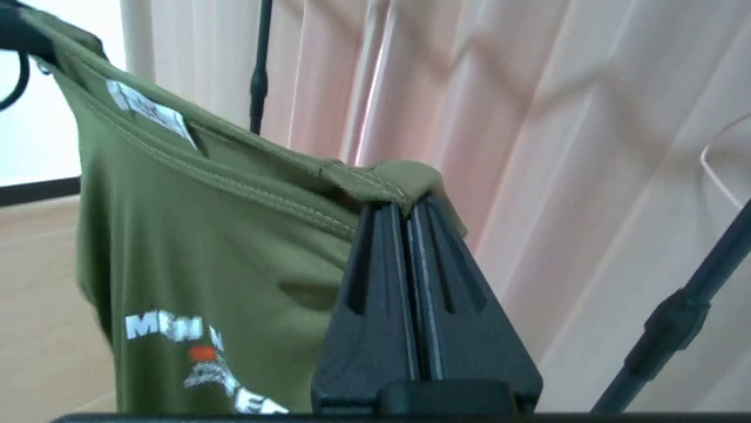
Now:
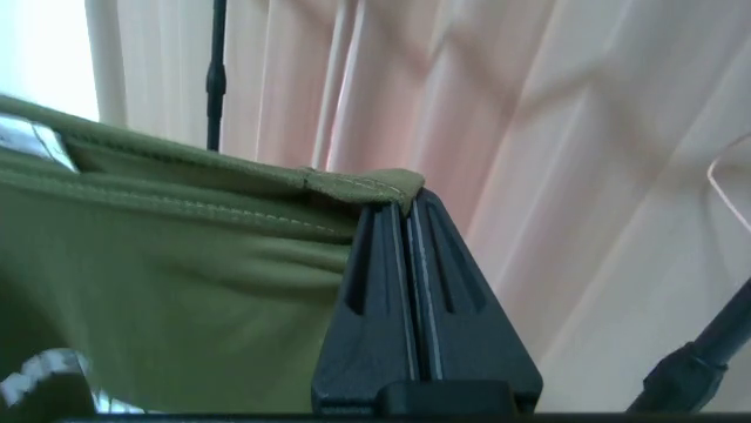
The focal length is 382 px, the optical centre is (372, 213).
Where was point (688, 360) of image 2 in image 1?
[679, 302]
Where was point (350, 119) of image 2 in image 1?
[379, 117]
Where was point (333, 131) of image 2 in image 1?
[362, 128]
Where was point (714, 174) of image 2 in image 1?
[706, 159]
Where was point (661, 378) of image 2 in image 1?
[658, 320]
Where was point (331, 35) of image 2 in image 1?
[362, 42]
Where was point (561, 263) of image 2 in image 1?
[572, 245]
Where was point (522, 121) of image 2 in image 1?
[537, 117]
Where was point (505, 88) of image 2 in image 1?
[521, 88]
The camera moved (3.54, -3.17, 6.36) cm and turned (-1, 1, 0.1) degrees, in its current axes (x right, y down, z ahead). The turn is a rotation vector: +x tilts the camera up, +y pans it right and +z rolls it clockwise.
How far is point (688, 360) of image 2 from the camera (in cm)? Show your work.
Match in image 1: (679, 302)
Lens distortion: small
Without the rotation = (679, 302) rotated by (1, -1, -0.1) degrees = (667, 293)
Disparity in y = 293 − 360 = -67 px
Pixels from centre = 293 − 213 = 80 px
Depth = (focal length × move down − pixels from centre × move ahead) ÷ disparity = (382 × (-3.17) − 80 × 6.36) ÷ (-67) = (-1210.94 − 508.8) ÷ (-67) = -1719.74 ÷ (-67) = 25.7 cm
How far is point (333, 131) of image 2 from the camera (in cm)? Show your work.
Match in image 1: (362, 128)
Lens distortion: small
Without the rotation = (362, 128) rotated by (1, -1, -0.1) degrees = (355, 121)
Disparity in x = 355 − 333 = 22 px
Pixels from centre = 355 − 372 = -17 px
Depth = (focal length × move right − pixels from centre × move ahead) ÷ disparity = (382 × 3.54 − (-17) × 6.36) ÷ 22 = (1352.28 − (-108.12)) ÷ 22 = 1460.4 ÷ 22 = 66.4 cm
